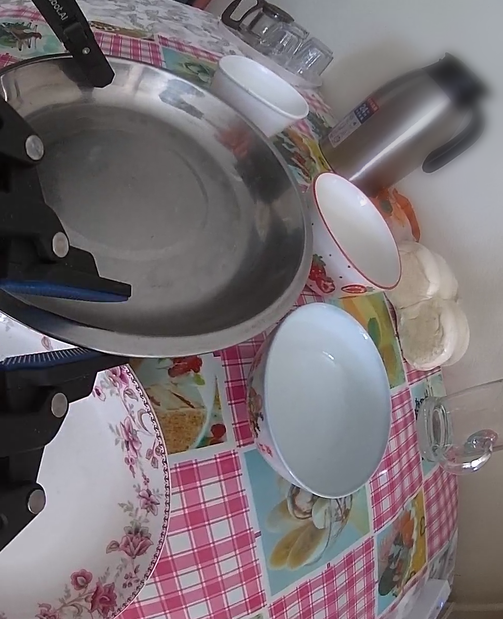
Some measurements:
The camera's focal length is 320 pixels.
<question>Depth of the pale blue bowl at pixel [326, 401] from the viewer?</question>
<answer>Roughly 20 cm from the viewpoint.</answer>
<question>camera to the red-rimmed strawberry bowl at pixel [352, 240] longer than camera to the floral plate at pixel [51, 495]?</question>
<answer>yep</answer>
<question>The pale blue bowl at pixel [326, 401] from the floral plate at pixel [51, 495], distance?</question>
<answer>17 cm</answer>
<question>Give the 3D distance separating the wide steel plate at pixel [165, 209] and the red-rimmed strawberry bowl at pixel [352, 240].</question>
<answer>Close to 19 cm.</answer>
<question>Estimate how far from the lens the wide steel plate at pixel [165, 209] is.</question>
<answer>Roughly 18 cm.</answer>
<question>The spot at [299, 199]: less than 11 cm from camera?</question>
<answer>nope</answer>
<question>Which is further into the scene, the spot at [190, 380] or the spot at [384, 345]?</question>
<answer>The spot at [384, 345] is further away.</answer>
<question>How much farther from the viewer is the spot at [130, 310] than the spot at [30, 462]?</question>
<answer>8 cm behind.</answer>
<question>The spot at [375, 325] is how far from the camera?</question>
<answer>The spot at [375, 325] sits about 33 cm away.</answer>
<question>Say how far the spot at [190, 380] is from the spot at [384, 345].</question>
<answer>23 cm</answer>
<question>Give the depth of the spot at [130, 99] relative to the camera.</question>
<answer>Close to 19 cm.</answer>
